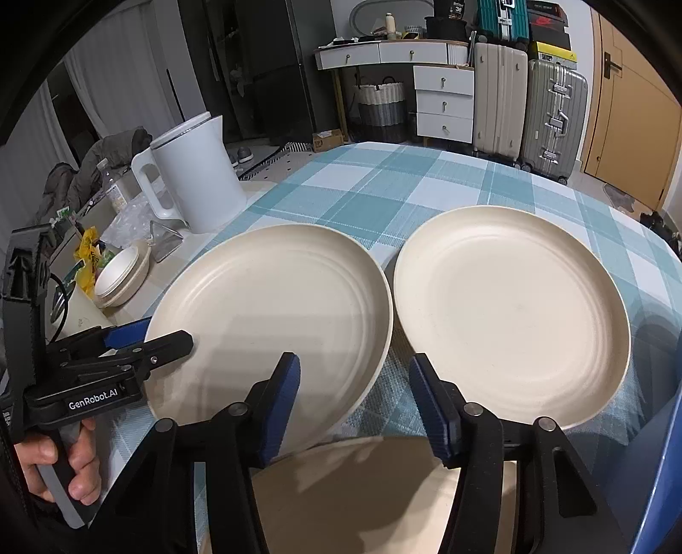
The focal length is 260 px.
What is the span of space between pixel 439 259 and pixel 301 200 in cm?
20.9

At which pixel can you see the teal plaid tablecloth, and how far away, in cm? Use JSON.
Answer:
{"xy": [374, 179], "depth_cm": 34.9}

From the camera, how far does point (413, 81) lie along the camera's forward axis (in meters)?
1.392

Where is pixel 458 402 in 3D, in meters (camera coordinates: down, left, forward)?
(0.036, -0.035, 0.076)

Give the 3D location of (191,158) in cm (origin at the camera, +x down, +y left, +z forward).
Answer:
(-26.1, 31.4, 38.3)

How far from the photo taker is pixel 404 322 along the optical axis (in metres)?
0.171

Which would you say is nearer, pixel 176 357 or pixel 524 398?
pixel 524 398

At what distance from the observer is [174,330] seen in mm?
204

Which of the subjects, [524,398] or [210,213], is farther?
[210,213]

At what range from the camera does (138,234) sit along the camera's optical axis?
1.357 feet

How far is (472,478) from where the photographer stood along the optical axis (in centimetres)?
4.4

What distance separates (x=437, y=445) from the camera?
67 mm

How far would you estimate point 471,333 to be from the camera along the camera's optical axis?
0.177m

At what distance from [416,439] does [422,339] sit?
7.3 centimetres

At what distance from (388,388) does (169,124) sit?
3.832 metres

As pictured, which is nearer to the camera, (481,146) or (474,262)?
(474,262)

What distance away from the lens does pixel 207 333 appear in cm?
20.5

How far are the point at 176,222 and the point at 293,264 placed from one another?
470 mm
